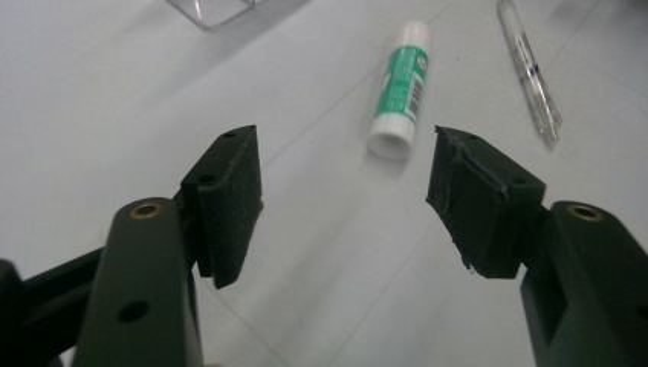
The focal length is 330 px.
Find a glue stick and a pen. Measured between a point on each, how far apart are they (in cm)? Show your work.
Glue stick: at (392, 133), depth ≈ 17.9 cm
Pen: at (547, 118), depth ≈ 22.4 cm
Difference in the image plane ≈ 11.7 cm
Depth difference = 22.4 − 17.9 = 4.5 cm
Straight-line distance = √(difference in the image plane² + depth difference²) = √(11.7² + 4.5²) = 12.5 cm
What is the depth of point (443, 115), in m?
0.218
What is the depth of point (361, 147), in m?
0.202
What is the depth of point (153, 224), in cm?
7.2
